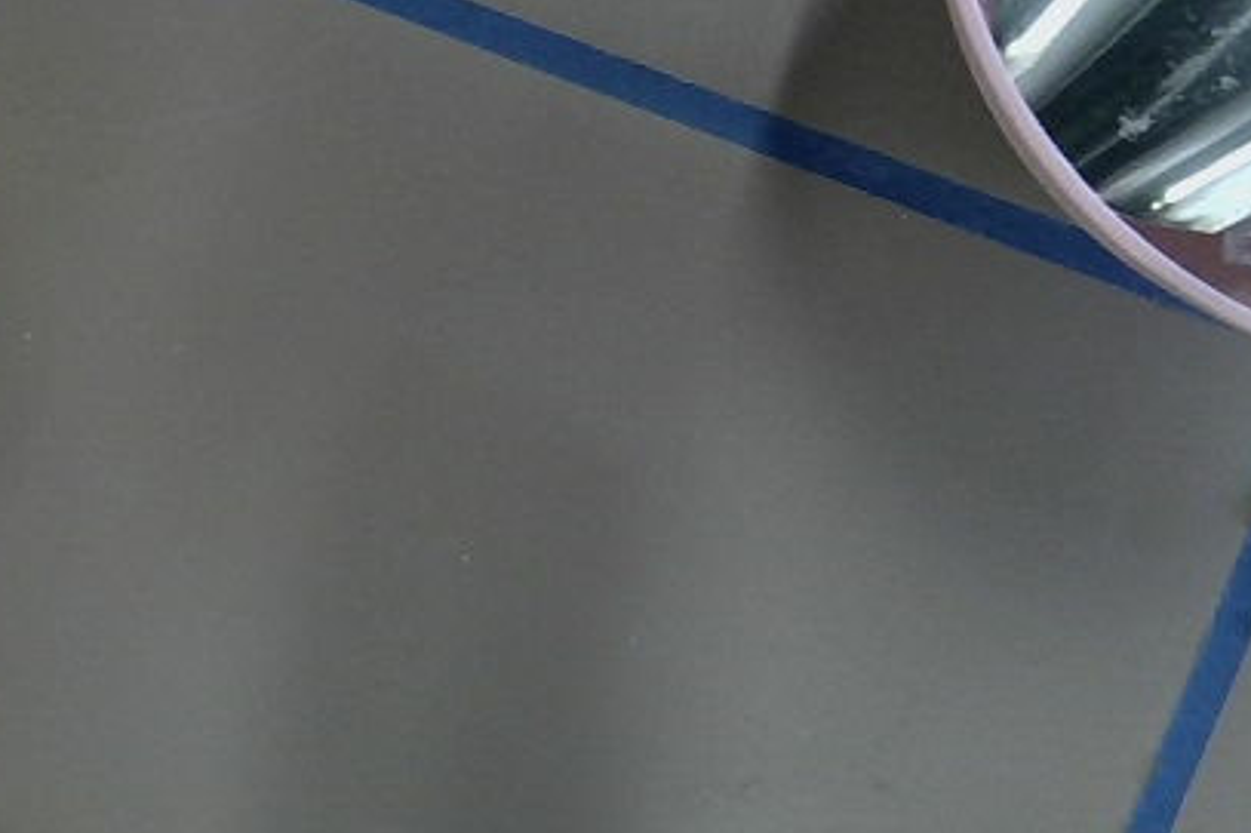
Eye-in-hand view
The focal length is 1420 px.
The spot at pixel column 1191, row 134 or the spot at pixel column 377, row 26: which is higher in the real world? the spot at pixel column 1191, row 134
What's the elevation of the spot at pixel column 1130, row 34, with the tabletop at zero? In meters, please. about 0.065 meters
